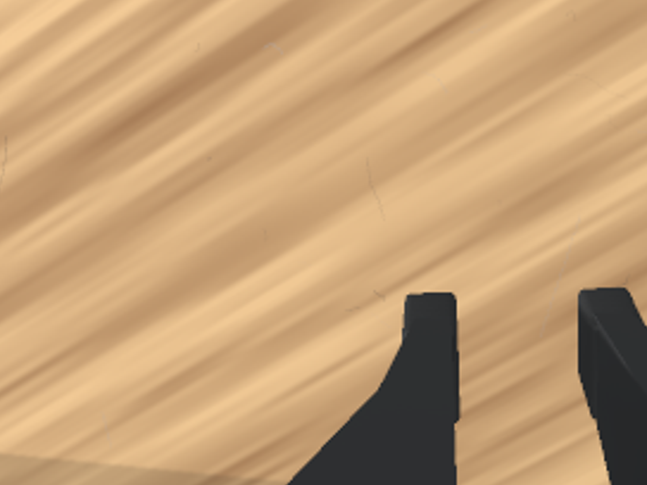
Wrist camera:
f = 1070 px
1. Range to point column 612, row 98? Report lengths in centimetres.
Approximately 22.2cm.
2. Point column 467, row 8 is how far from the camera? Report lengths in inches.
Somewhere near 8.6in.
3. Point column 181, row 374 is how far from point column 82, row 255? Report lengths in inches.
I get 1.4in.
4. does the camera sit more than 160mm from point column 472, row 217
Yes
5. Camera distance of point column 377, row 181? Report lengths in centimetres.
I'd say 23.5cm.
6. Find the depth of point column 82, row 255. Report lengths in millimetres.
249mm or so.
